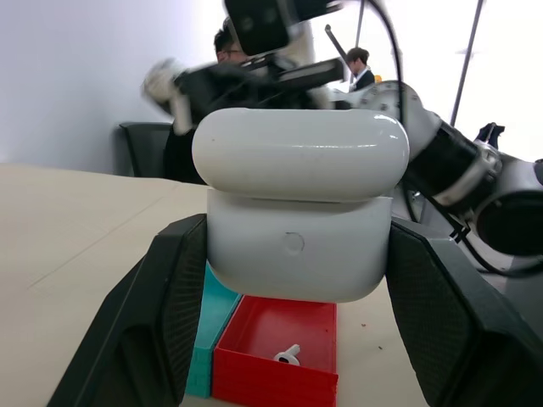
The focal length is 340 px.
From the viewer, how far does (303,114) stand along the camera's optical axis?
8.4cm

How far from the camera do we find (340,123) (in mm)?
81

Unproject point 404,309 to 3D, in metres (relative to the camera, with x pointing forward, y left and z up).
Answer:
(0.082, -0.033, -0.026)

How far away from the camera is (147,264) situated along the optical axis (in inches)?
2.80

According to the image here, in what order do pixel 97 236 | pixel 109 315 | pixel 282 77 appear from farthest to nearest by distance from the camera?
pixel 97 236 → pixel 282 77 → pixel 109 315

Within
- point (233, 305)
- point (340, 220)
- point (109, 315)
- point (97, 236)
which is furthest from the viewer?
point (97, 236)

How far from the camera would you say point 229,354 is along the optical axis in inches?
8.72

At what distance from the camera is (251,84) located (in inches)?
7.81

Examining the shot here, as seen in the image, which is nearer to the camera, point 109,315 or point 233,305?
point 109,315

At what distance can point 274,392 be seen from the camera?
0.709 ft

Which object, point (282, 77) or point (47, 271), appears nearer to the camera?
point (282, 77)

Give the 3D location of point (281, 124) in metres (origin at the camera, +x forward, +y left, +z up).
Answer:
(0.082, -0.002, 0.020)

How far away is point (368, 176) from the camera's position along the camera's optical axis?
7.9cm

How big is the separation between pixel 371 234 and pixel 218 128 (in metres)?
0.047

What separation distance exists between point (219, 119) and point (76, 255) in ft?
1.270

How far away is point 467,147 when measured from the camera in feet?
0.859

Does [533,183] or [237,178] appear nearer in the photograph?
[237,178]

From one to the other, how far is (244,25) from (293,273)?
164 mm

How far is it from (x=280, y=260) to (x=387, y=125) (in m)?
0.043

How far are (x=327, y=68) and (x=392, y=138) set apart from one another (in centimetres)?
12.1

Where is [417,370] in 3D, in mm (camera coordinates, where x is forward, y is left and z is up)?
(74, -33, -37)

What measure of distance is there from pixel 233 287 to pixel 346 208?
39 mm

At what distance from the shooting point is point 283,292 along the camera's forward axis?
0.092 m
